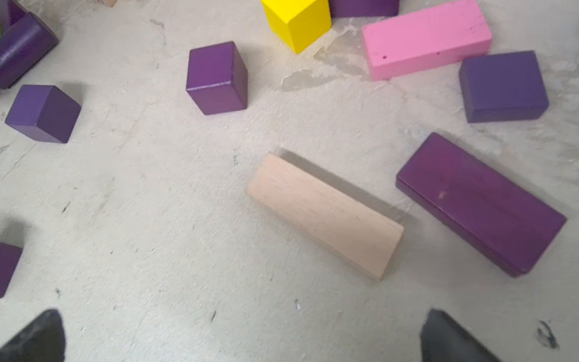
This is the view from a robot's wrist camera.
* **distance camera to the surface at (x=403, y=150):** 20.1 centimeters
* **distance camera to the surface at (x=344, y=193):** 20.0 centimeters
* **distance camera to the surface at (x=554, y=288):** 17.1 centimeters
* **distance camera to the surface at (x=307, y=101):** 22.0 centimeters
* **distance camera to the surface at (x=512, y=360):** 16.7 centimeters
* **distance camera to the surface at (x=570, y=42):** 20.2 centimeters
